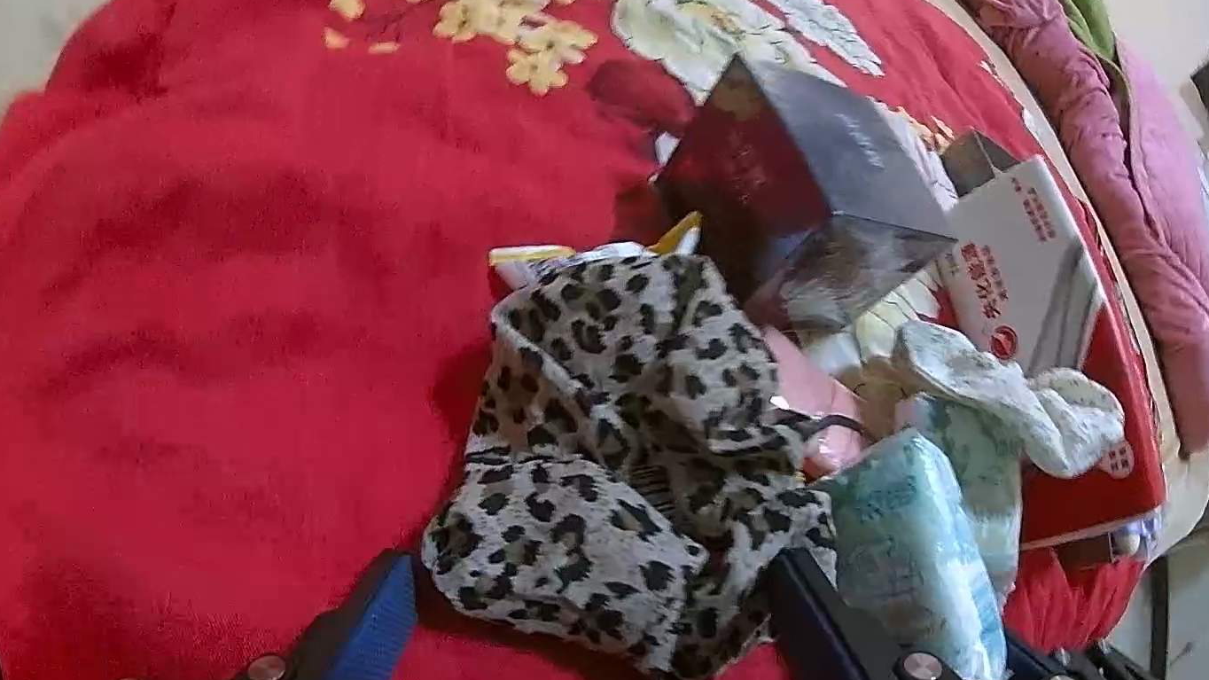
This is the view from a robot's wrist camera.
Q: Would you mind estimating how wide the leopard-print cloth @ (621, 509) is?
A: 8.8 centimetres
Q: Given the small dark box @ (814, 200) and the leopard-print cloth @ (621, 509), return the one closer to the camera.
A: The leopard-print cloth
